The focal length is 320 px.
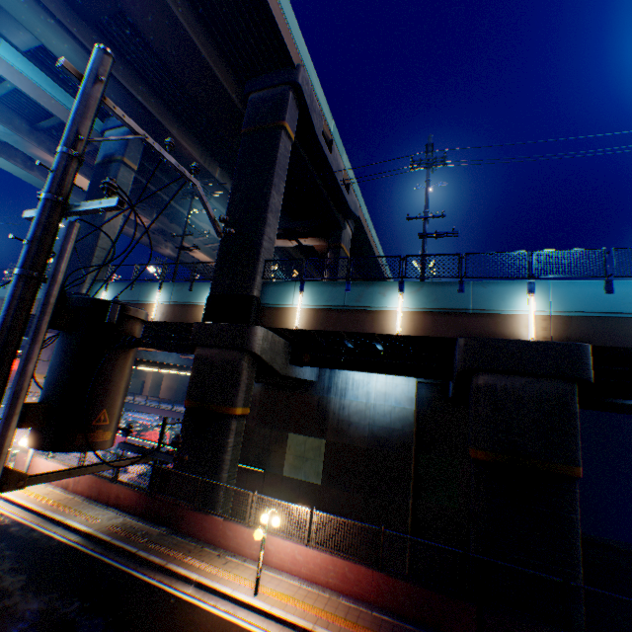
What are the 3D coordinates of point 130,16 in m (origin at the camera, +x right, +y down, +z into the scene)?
(-9.76, -15.80, 16.66)

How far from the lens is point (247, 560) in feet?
38.4

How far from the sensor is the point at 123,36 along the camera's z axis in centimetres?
1925

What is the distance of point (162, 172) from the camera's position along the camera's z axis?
1134 inches

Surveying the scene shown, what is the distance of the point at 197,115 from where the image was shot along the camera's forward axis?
80.4ft

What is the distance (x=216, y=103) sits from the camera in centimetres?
2131

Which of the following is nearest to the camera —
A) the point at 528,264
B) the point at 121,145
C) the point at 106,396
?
the point at 106,396

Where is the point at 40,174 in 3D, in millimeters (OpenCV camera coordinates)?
(-27279, -14056, 31344)

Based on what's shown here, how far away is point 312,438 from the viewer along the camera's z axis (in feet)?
76.5

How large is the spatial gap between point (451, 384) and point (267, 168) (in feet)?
53.3

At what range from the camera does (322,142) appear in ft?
76.7

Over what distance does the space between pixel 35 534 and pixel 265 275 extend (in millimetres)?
14273

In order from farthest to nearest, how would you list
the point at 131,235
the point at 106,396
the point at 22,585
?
the point at 131,235 > the point at 22,585 > the point at 106,396

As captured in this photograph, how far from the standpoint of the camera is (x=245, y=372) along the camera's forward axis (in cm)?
1614

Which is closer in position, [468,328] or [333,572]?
[333,572]

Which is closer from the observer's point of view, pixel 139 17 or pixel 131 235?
pixel 139 17

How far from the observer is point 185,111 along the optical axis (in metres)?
24.3

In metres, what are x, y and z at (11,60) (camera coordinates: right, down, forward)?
(-21.24, -17.80, 22.03)

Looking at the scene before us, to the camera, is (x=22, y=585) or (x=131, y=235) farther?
(x=131, y=235)

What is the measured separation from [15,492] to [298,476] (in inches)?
615

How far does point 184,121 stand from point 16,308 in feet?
93.2

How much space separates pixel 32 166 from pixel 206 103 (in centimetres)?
2215

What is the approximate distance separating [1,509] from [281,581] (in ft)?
41.7
